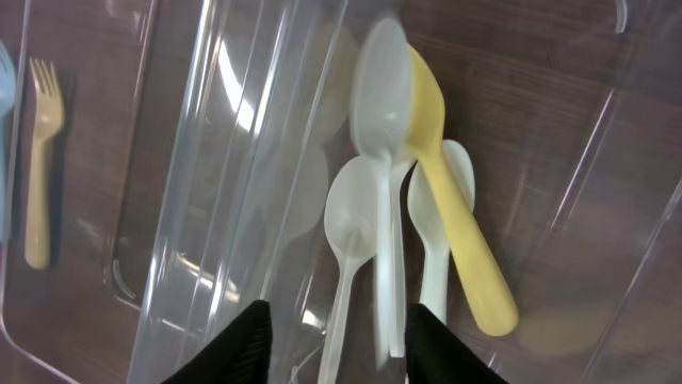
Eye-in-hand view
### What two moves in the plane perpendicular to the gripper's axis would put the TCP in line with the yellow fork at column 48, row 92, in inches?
To center the yellow fork at column 48, row 92 on the tool axis, the gripper moves 8.4 inches left and 1.3 inches up.

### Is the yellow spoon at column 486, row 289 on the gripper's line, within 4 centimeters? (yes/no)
No

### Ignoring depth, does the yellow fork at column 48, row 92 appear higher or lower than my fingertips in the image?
In the image, the yellow fork at column 48, row 92 appears higher than the fingertips.

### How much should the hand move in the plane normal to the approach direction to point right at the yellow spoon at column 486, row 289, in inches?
It's 2.9 inches right and 1.8 inches down in the gripper's frame.

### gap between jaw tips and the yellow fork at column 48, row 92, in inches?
I'd put it at 11.2 inches.

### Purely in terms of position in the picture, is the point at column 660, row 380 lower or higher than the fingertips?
In the picture, the point at column 660, row 380 appears lower than the fingertips.

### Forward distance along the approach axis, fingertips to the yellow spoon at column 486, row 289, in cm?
That'd be 6.6 centimeters.

